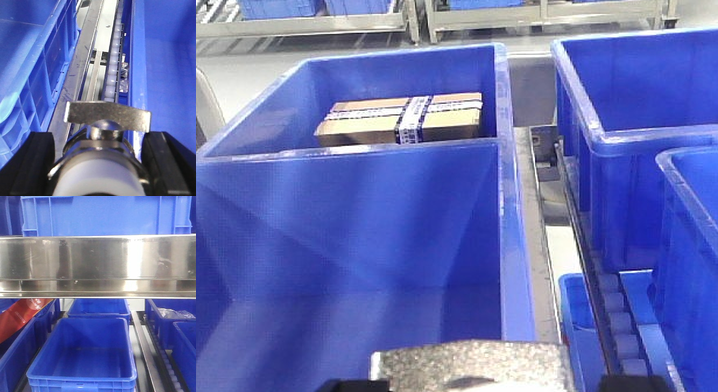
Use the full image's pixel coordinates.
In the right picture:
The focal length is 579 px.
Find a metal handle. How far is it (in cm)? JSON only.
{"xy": [469, 369], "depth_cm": 11.3}
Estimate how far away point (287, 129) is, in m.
0.823
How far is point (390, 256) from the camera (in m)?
0.615
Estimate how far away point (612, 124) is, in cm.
99.5
